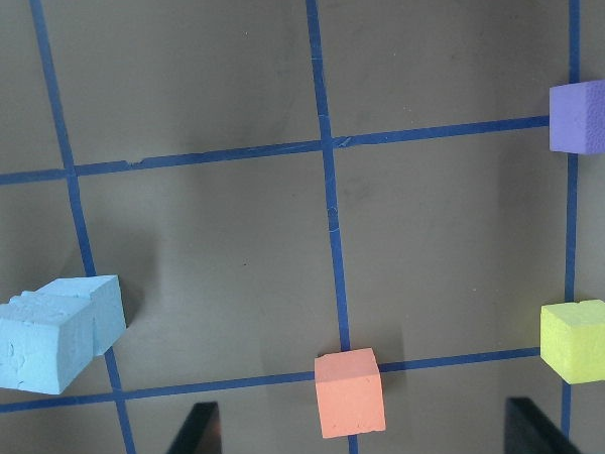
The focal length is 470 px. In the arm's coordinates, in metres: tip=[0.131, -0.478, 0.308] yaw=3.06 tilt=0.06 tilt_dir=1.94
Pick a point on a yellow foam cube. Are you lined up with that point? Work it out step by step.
Yellow foam cube: at (586, 336)
Spot straight below the gripper: (329, 248)
Gap right in the picture ~ 0.233 m
Gap up in the picture ~ -0.078 m
Picture right, in the arm's axes = (cos(yaw), sin(yaw)) = (cos(3.06), sin(3.06)) = (-0.997, 0.082)
Picture up, in the arm's axes = (-sin(yaw), cos(yaw)) = (-0.082, -0.997)
Move = gap right * picture right + gap up * picture up = 0.233 * (-0.997, 0.082) + (-0.078) * (-0.082, -0.997) = (-0.226, 0.097) m
New position = tip + move = (0.131, -0.478) + (-0.226, 0.097) = (-0.095, -0.381) m
Length of the move = sqrt((-0.226)**2 + 0.097**2) = 0.246 m
Lined up (within 0.02 m)? 0.246 >= 0.02, so no
